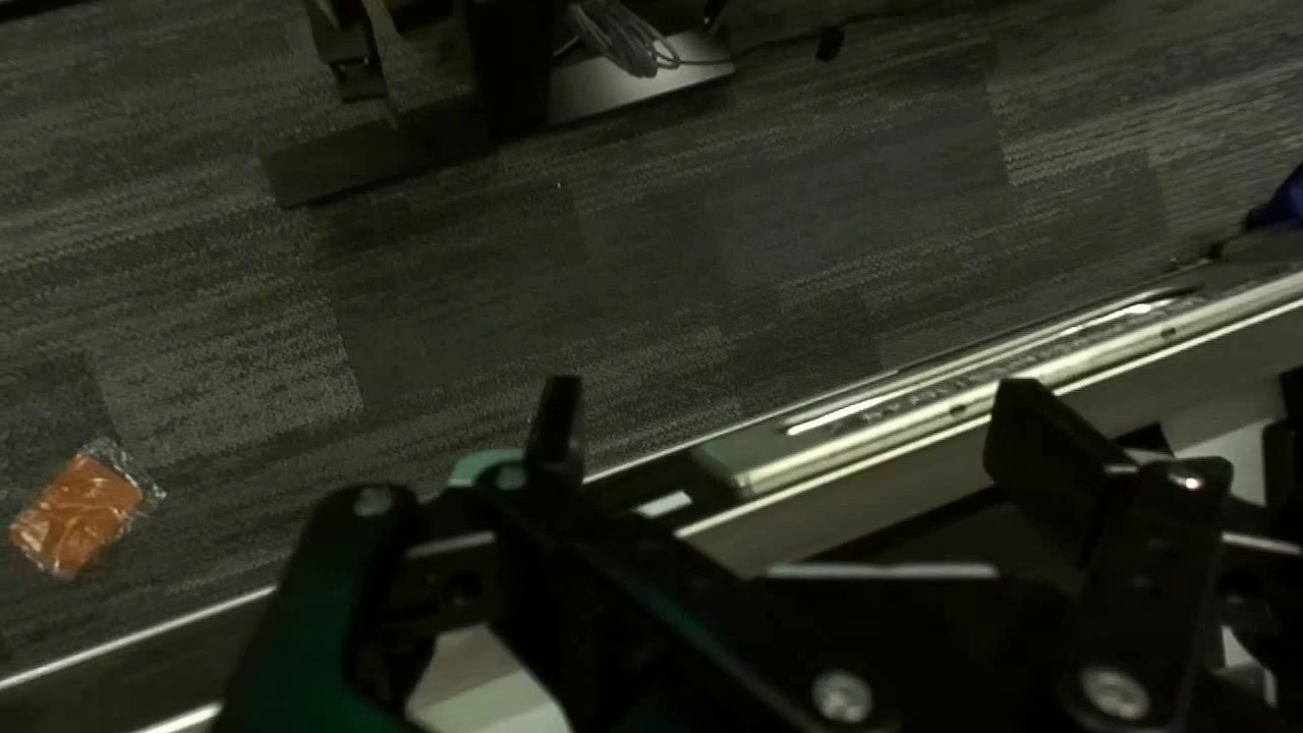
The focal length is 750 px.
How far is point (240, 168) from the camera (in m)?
1.084
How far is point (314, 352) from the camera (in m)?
1.103
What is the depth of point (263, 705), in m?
0.073
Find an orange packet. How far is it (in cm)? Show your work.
Pixel: (78, 514)
Edge pixels: (31, 561), (132, 463)
Size in pixels = sqrt((132 - 31)^2 + (561 - 463)^2) = 141 px
Physical size: about 19.1 cm
Distance = focal length * physical size / size in pixels = 750 * 19.1 / 141 = 101.6 cm
